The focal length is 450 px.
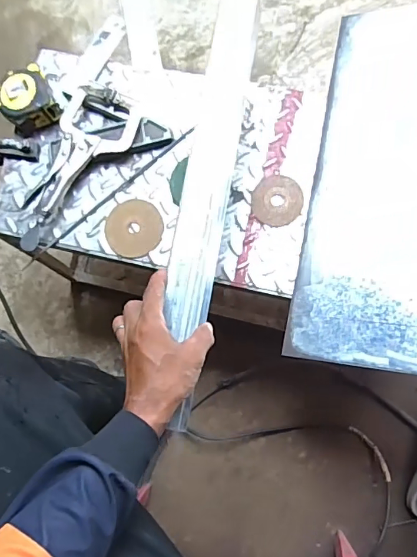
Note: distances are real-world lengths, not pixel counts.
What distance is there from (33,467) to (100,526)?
92 mm

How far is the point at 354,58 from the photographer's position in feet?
2.334

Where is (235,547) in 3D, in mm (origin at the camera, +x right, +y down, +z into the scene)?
(53, 516, 795)

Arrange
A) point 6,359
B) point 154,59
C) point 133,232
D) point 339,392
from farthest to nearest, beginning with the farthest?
1. point 339,392
2. point 154,59
3. point 133,232
4. point 6,359

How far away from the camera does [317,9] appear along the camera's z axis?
109.4 centimetres

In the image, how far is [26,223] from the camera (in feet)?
2.323

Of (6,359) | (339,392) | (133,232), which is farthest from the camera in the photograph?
(339,392)

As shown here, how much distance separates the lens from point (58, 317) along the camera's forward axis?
3.235 feet

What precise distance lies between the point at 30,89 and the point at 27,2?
658 millimetres

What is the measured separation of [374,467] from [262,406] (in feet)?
0.788

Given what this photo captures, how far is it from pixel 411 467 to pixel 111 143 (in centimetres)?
75.3

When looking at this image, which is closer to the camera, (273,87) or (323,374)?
(273,87)

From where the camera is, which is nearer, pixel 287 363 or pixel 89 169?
pixel 89 169

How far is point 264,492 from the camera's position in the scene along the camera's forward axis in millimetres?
817

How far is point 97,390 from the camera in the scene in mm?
619

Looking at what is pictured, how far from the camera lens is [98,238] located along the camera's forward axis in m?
0.689

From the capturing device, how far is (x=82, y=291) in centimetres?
99.9

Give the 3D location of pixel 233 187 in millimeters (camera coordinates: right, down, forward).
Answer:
(37, -124, 678)

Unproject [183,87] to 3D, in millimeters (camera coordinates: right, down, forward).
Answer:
(-35, -275, 733)

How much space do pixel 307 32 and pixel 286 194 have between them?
60.2cm

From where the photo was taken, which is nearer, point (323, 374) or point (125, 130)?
point (125, 130)

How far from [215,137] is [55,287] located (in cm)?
59.5

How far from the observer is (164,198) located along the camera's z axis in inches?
27.20
